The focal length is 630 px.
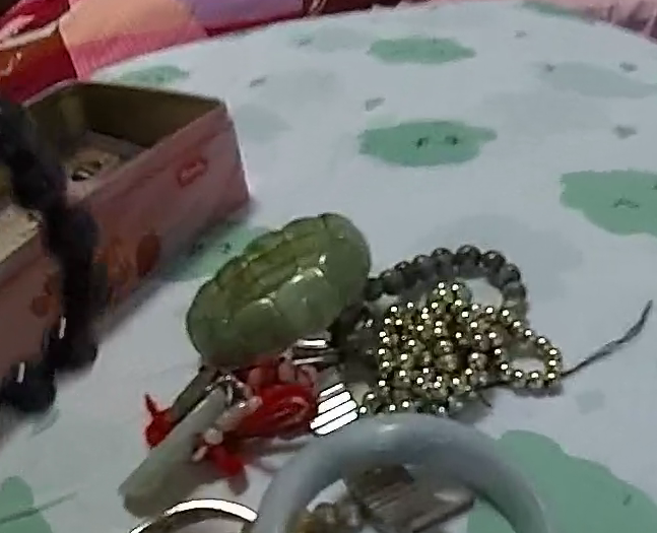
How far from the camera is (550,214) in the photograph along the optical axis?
0.769 feet

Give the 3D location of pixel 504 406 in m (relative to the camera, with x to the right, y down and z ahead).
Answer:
(0.050, 0.040, 0.169)

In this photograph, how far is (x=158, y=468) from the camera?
0.16 metres

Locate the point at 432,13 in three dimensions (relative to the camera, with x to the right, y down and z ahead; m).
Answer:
(0.070, -0.190, 0.433)

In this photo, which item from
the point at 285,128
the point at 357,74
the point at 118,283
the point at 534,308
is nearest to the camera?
the point at 534,308

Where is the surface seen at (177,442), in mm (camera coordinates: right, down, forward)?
(-43, 47, 166)

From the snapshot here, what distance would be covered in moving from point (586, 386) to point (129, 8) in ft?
3.10

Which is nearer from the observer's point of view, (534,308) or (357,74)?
(534,308)

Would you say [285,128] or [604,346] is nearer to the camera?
[604,346]

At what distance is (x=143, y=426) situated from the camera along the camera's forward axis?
187 mm

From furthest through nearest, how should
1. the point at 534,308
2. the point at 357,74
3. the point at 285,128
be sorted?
the point at 357,74 → the point at 285,128 → the point at 534,308

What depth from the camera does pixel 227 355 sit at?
181 mm

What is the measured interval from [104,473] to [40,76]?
87.0 centimetres

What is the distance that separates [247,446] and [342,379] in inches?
1.34

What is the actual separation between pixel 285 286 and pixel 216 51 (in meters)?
0.32

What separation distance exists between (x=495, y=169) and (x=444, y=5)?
24.1 centimetres

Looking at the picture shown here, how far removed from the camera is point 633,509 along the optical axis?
0.13m

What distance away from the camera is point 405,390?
0.546 feet

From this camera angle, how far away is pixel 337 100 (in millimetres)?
347

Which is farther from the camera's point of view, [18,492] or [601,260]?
[601,260]

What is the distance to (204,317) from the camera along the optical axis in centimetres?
19.0

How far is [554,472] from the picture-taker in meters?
0.15

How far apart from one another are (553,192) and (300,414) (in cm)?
14.6
